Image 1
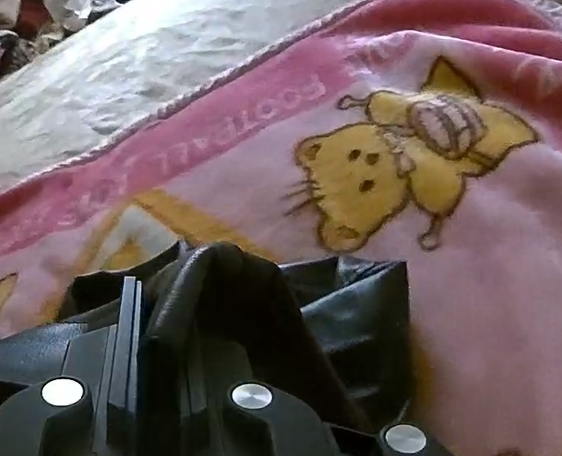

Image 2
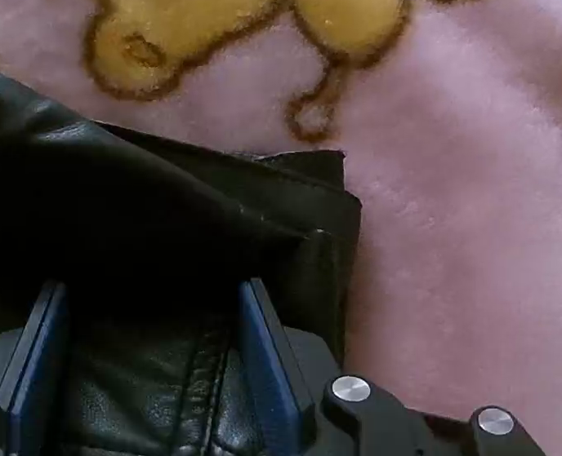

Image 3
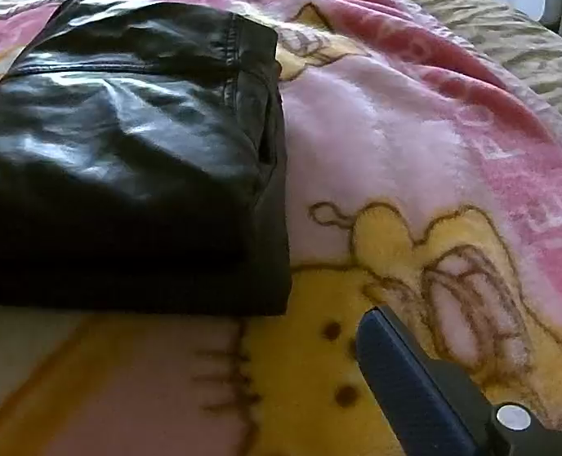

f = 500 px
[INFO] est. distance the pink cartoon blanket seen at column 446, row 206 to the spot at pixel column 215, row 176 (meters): 0.18
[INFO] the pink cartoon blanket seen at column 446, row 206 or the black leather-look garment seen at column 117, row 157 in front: black leather-look garment
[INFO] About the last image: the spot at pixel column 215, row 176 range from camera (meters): 0.23
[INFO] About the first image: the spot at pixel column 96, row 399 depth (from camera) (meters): 0.08
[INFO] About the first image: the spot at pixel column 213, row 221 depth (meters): 0.49
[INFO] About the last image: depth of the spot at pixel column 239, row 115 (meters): 0.29
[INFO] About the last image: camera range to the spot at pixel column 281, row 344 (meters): 0.26
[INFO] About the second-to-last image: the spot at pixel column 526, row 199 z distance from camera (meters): 0.14
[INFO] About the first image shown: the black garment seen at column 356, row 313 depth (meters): 0.30
